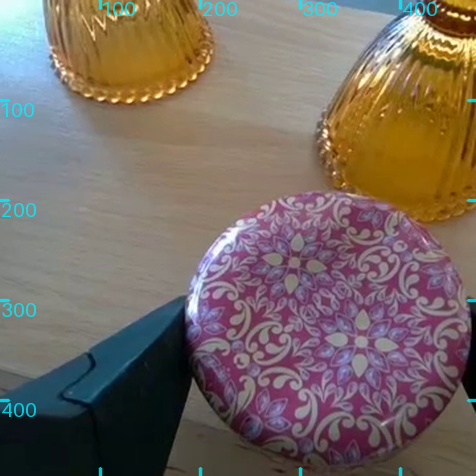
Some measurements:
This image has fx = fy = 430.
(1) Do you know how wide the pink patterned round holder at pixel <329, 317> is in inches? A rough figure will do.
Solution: Roughly 2 in.
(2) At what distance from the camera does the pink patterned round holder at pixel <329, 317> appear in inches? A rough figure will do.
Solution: Close to 3 in.
